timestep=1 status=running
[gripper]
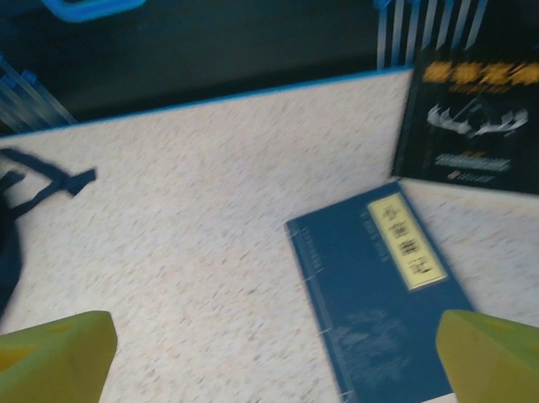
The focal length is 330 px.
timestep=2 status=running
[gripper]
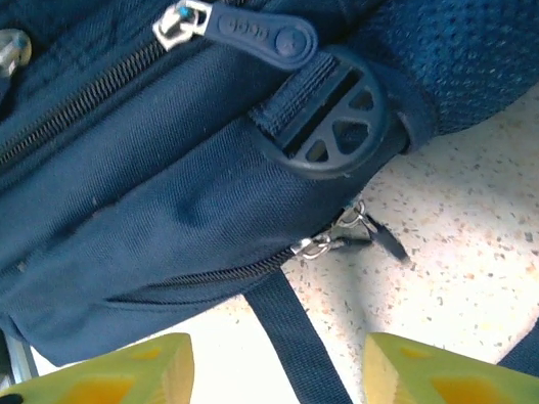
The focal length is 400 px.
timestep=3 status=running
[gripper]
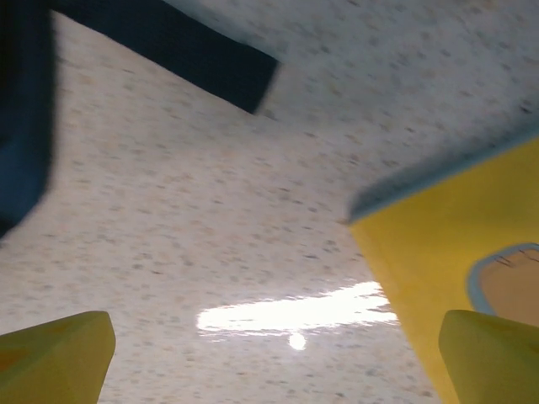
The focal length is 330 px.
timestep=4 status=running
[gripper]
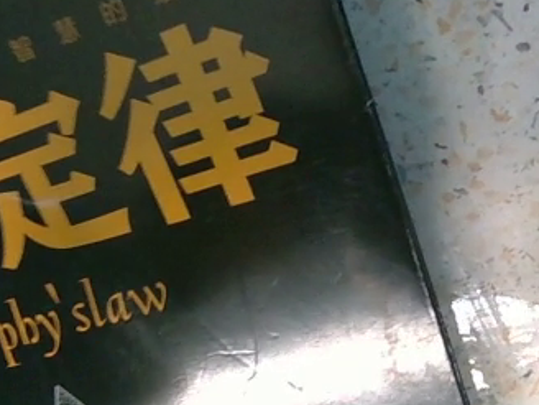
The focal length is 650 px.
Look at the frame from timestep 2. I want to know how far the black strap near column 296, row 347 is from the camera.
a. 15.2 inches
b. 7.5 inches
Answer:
b
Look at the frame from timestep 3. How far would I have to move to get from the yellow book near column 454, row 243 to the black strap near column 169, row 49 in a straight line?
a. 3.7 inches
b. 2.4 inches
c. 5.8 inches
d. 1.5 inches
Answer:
c
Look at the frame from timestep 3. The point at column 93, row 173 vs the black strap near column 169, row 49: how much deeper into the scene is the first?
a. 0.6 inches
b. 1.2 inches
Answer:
b
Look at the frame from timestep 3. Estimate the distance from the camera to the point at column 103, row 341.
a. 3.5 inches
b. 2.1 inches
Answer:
a
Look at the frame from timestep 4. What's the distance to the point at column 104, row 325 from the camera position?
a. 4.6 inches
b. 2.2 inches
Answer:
a
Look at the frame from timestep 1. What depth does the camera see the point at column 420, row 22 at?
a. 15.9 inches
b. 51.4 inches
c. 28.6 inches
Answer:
a
